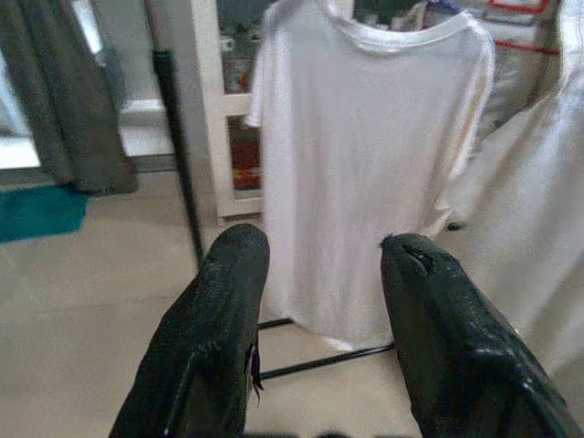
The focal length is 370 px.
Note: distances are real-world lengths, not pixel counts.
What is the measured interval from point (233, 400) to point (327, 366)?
0.920 meters

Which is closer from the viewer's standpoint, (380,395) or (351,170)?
(351,170)

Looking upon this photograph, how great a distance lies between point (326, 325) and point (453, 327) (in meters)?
0.923

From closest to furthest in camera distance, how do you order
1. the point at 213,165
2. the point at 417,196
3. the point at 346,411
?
the point at 417,196 < the point at 346,411 < the point at 213,165

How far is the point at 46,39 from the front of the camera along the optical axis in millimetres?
1070

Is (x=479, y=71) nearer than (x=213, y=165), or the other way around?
(x=479, y=71)

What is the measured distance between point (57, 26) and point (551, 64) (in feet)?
4.048

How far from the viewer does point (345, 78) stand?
57.5 centimetres

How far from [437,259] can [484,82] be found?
20.05 inches

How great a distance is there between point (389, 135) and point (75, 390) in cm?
89.2

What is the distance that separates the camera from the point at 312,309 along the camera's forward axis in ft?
3.082

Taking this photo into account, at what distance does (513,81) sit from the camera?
2.020ft

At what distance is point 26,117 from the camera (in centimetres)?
118.7

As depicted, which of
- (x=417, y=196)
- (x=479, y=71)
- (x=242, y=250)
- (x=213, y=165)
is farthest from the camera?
(x=213, y=165)

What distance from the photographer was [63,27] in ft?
3.514

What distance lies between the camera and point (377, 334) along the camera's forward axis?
91.5cm

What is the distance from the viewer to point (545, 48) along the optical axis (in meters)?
0.558

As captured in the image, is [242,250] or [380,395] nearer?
[242,250]

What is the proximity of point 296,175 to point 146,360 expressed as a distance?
2.250ft

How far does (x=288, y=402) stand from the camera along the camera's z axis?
84.9cm

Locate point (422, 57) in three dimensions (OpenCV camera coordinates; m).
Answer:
(0.180, -0.228, 0.510)

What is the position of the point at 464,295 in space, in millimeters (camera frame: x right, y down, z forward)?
(32, 14, 68)

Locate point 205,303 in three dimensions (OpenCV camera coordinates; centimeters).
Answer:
(-1.6, 1.5, 6.7)
